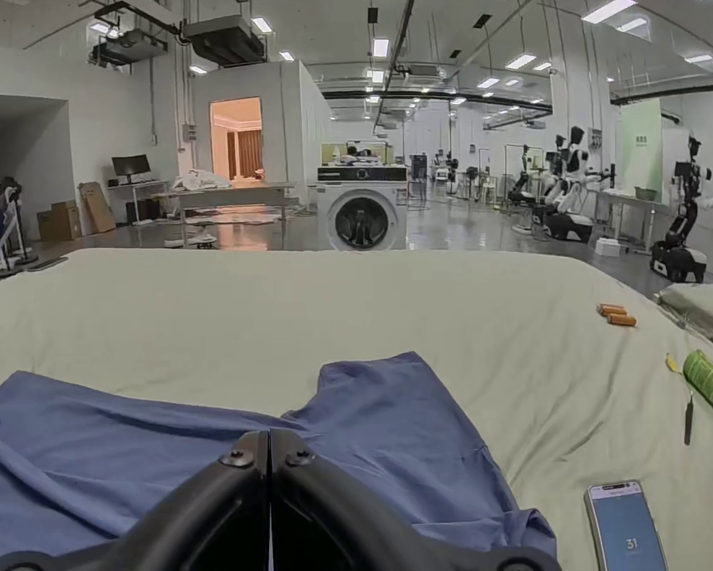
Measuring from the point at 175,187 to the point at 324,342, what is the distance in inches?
84.94

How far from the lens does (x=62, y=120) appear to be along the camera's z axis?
3824 mm

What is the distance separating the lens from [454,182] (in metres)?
7.954

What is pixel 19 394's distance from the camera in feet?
1.061

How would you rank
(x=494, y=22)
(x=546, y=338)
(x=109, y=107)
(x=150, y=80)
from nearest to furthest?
(x=546, y=338), (x=109, y=107), (x=150, y=80), (x=494, y=22)

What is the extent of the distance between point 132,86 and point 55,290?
6.925 meters

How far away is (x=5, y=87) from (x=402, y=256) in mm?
5557

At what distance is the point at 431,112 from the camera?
25.695 ft

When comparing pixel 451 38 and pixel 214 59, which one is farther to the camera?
pixel 451 38

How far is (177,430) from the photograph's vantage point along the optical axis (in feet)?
1.130

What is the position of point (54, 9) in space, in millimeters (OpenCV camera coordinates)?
(-6006, -6128, 3941)

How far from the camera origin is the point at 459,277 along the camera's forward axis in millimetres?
916

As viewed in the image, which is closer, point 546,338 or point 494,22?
point 546,338

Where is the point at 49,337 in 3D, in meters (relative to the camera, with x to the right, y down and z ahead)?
(-0.575, 0.105, 0.487)

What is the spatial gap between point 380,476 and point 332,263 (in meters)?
0.751

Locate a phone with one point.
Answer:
(630, 547)

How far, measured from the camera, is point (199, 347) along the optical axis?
52.9 cm

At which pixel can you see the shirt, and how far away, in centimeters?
(96, 447), 29.2 centimeters

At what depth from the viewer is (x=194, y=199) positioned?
2.182 meters
